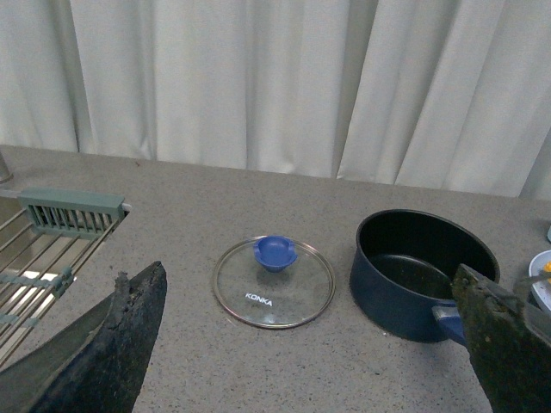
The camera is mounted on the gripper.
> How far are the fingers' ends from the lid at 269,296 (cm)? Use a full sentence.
The straight-line distance between the gripper tips and the lid at 269,296 is 36.4 cm.
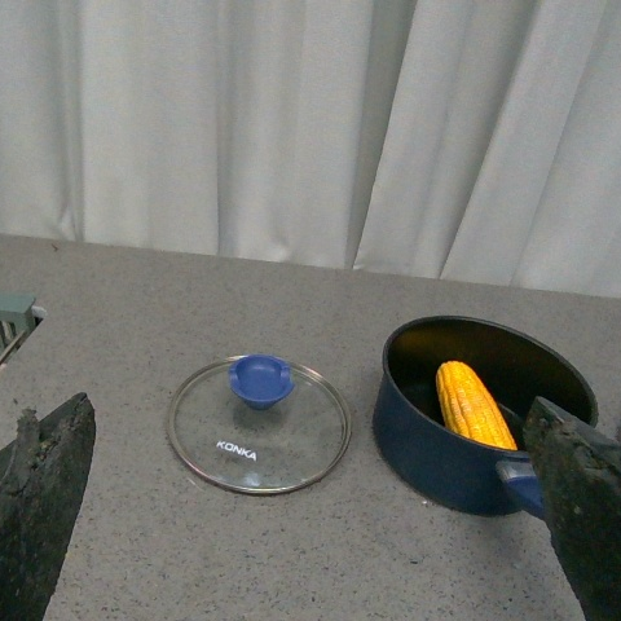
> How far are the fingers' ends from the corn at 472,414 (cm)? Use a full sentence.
The straight-line distance between the gripper tips and the corn at 472,414 is 36.2 cm.
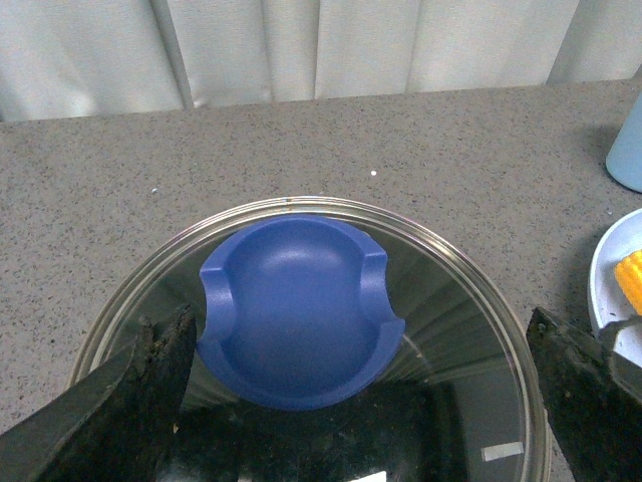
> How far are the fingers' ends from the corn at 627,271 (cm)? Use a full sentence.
The straight-line distance between the gripper tips and the corn at 627,271 is 22.7 cm.
